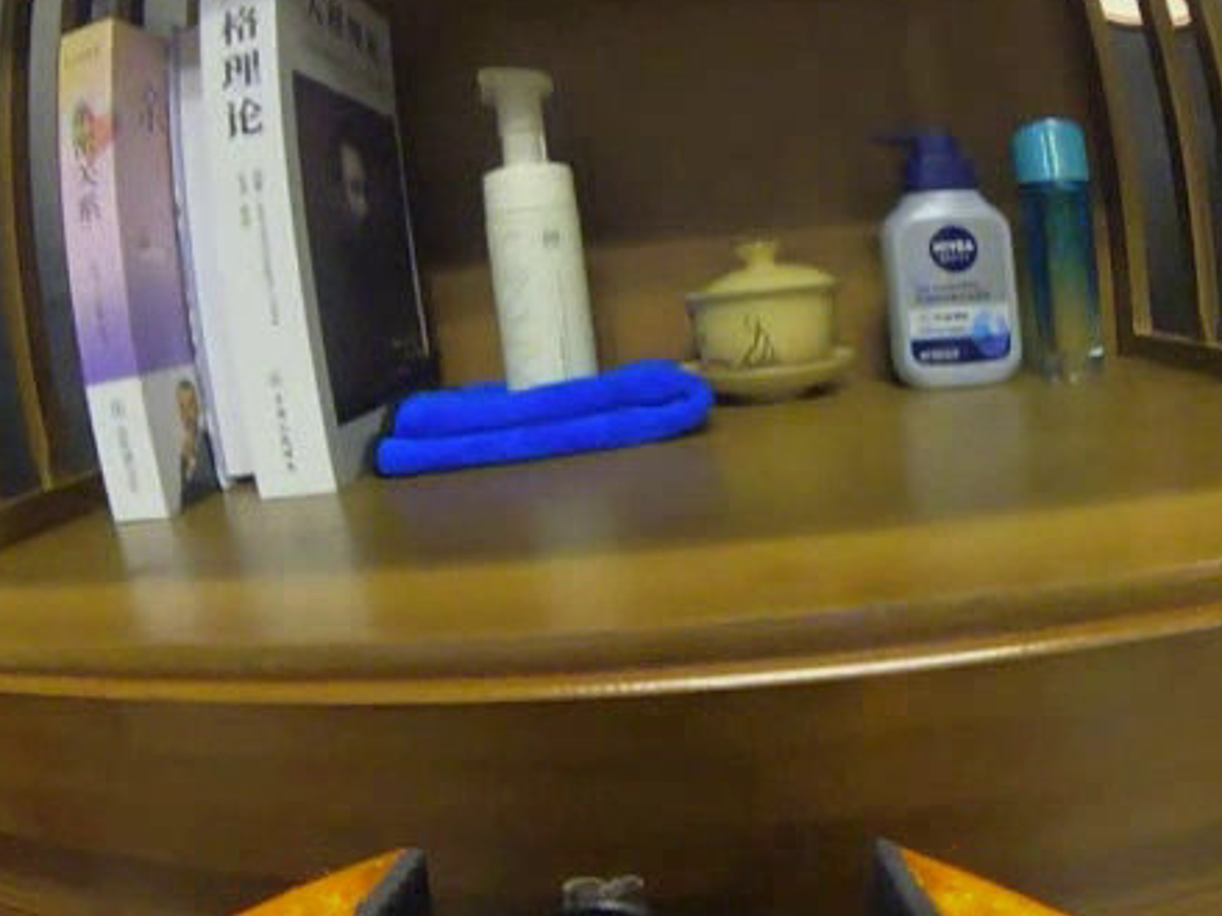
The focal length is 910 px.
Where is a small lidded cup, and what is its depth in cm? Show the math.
Position in the image: (769, 318)
Endpoints: (692, 327), (837, 319)
Span in pixels = √((837 − 692)² + (327 − 319)²) = 145 px
Actual span ≈ 6.7 cm
Distance from the camera = focal length × actual span ÷ span in pixels = 910 × 6.7 ÷ 145 = 42.0 cm
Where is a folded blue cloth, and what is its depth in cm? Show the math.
Position in the image: (546, 416)
Endpoints: (378, 441), (712, 394)
Span in pixels = √((712 − 378)² + (441 − 394)²) = 337 px
Actual span ≈ 13.6 cm
Distance from the camera = focal length × actual span ÷ span in pixels = 910 × 13.6 ÷ 337 = 36.7 cm
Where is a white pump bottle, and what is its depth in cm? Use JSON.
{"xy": [538, 249], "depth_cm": 39.2}
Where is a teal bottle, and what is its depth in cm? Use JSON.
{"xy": [1059, 249], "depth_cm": 38.8}
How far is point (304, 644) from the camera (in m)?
0.179
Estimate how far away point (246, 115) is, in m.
0.297
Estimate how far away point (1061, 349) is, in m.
0.407
